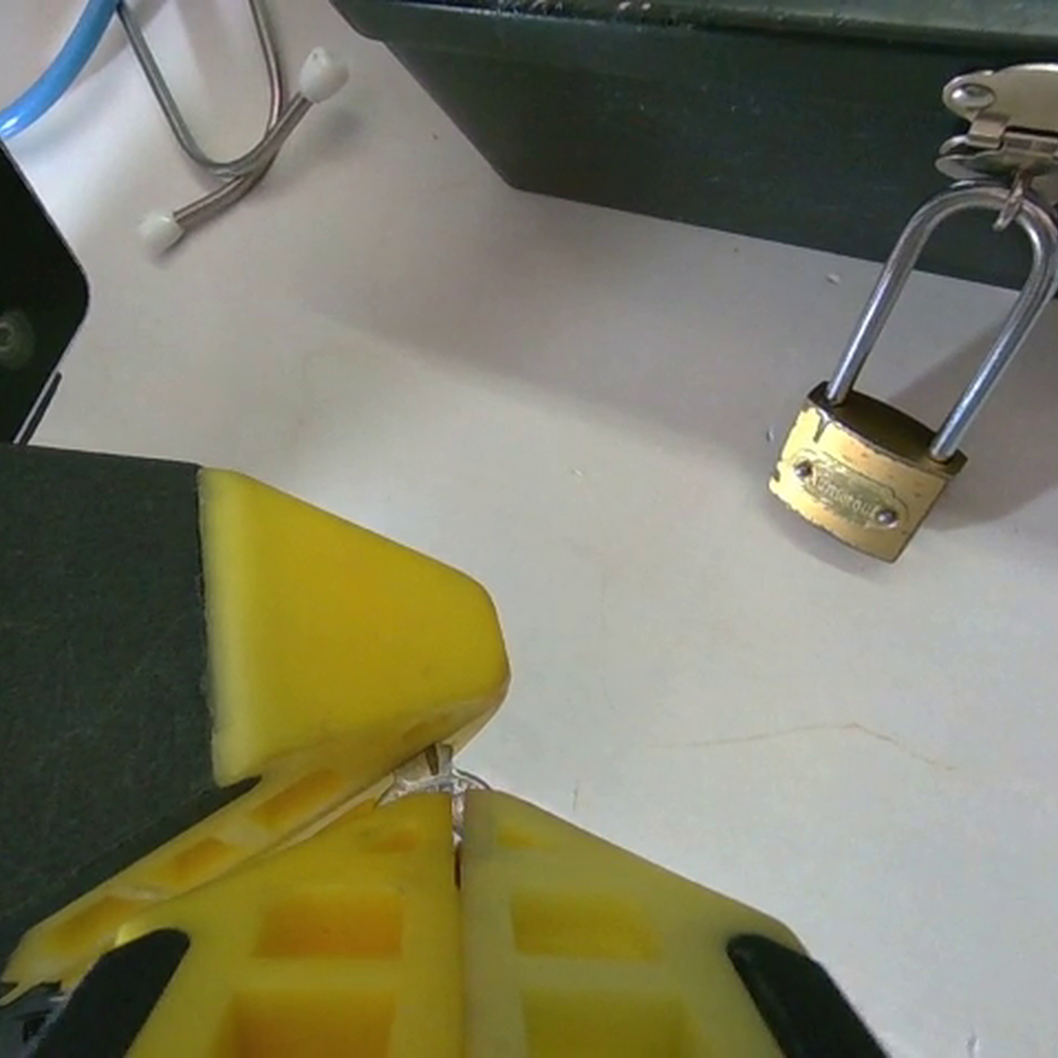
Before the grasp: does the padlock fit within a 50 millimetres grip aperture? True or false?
true
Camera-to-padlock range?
163 millimetres
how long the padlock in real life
71 millimetres
